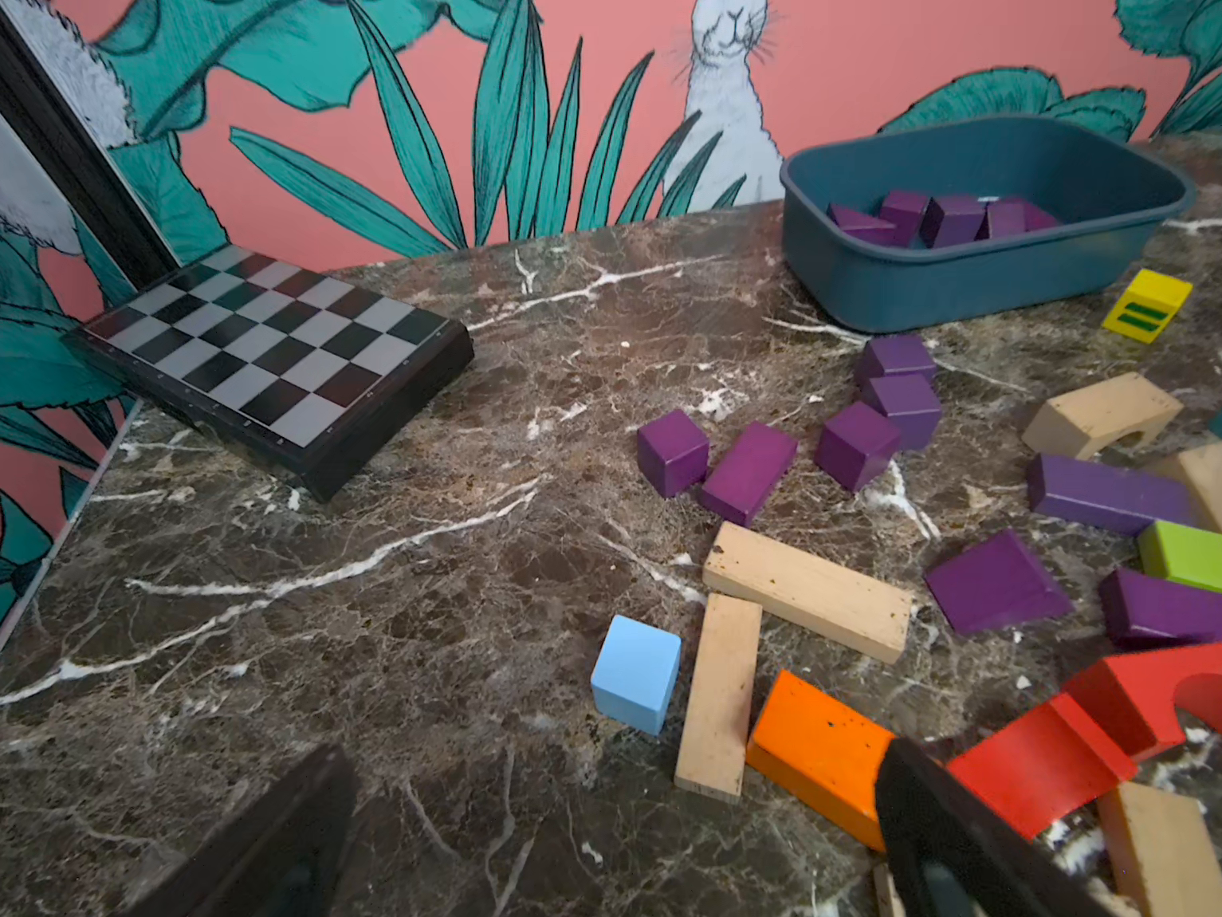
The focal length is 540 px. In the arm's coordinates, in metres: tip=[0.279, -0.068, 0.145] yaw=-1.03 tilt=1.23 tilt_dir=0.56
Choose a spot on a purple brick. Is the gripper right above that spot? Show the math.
Purple brick: pixel (739, 486)
Going straight down, the gripper lands at: (634, 888)
Gap right in the picture ≈ 0.062 m
Gap up in the picture ≈ 0.158 m
Picture right, in the arm's axes = (cos(yaw), sin(yaw)) = (cos(-1.03), sin(-1.03)) = (0.515, -0.857)
Picture up, in the arm's axes = (-sin(yaw), cos(yaw)) = (0.857, 0.515)
Move = gap right * picture right + gap up * picture up = 0.062 * (0.515, -0.857) + 0.158 * (0.857, 0.515) = (0.167, 0.028) m
New position = tip + move = (0.279, -0.068) + (0.167, 0.028) = (0.446, -0.040) m
Distance to move = sqrt(0.167^2 + 0.028^2) = 0.169 m
Lined up (within 0.02 m)? 0.169 >= 0.02, so no
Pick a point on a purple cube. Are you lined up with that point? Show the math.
Purple cube: pixel (861, 440)
Going straight down, the gripper lands at: (634, 888)
Gap right in the picture ≈ 0.125 m
Gap up in the picture ≈ 0.169 m
Picture right, in the arm's axes = (cos(yaw), sin(yaw)) = (cos(-1.03), sin(-1.03)) = (0.515, -0.857)
Picture up, in the arm's axes = (-sin(yaw), cos(yaw)) = (0.857, 0.515)
Move = gap right * picture right + gap up * picture up = 0.125 * (0.515, -0.857) + 0.169 * (0.857, 0.515) = (0.209, -0.020) m
New position = tip + move = (0.279, -0.068) + (0.209, -0.020) = (0.488, -0.088) m
Distance to move = sqrt(0.209^2 + (-0.020)^2) = 0.210 m
Lined up (within 0.02 m)? 0.210 >= 0.02, so no
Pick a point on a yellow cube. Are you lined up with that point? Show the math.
Yellow cube: pixel (1153, 297)
Going straight down, the gripper lands at: (634, 888)
Gap right in the picture ≈ 0.339 m
Gap up in the picture ≈ 0.273 m
Picture right, in the arm's axes = (cos(yaw), sin(yaw)) = (cos(-1.03), sin(-1.03)) = (0.515, -0.857)
Picture up, in the arm's axes = (-sin(yaw), cos(yaw)) = (0.857, 0.515)
Move = gap right * picture right + gap up * picture up = 0.339 * (0.515, -0.857) + 0.273 * (0.857, 0.515) = (0.409, -0.150) m
New position = tip + move = (0.279, -0.068) + (0.409, -0.150) = (0.688, -0.218) m
Distance to move = sqrt(0.409^2 + (-0.150)^2) = 0.436 m
Lined up (within 0.02 m)? 0.436 >= 0.02, so no
